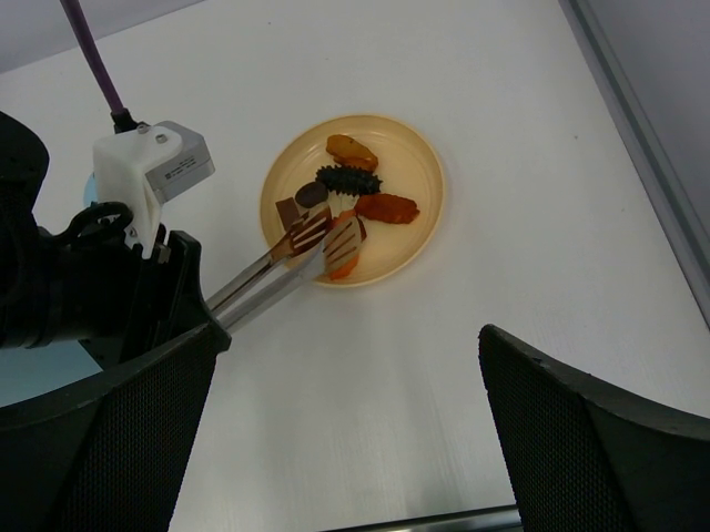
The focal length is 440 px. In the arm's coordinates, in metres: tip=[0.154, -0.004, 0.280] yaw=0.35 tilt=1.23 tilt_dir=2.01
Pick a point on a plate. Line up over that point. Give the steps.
Plate: pixel (411, 172)
Spot straight below the gripper: (416, 389)
Offset right in the picture ≈ 0.004 m
Offset up in the picture ≈ 0.227 m
Picture right, in the arm's axes = (cos(yaw), sin(yaw)) = (cos(0.35), sin(0.35)) = (0.939, 0.343)
Picture up, in the arm's axes = (-sin(yaw), cos(yaw)) = (-0.343, 0.939)
Move = offset right × picture right + offset up × picture up = 0.004 × (0.939, 0.343) + 0.227 × (-0.343, 0.939) = (-0.074, 0.215) m
New position = tip + move = (0.154, -0.004) + (-0.074, 0.215) = (0.080, 0.211) m
Length of the move = √((-0.074)² + 0.215²) = 0.227 m
Lined up already (within 0.02 m)? 0.227 ≥ 0.02, so no
